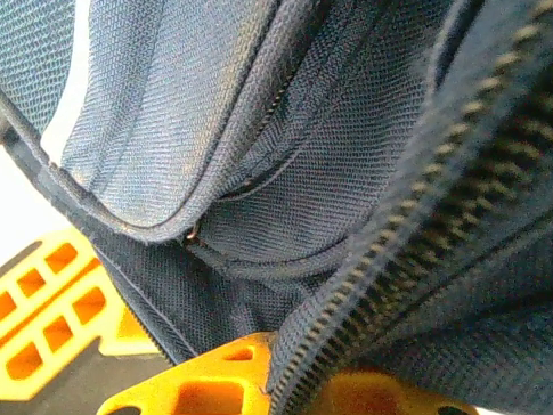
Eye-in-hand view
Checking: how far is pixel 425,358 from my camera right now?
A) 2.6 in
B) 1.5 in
A) 2.6 in
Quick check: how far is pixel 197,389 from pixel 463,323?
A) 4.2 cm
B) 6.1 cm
A) 4.2 cm
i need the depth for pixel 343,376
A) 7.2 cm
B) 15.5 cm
A) 7.2 cm
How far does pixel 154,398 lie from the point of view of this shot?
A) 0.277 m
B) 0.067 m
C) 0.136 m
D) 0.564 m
B) 0.067 m
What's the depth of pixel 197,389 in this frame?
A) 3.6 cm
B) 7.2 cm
B) 7.2 cm
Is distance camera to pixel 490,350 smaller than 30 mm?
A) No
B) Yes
A) No
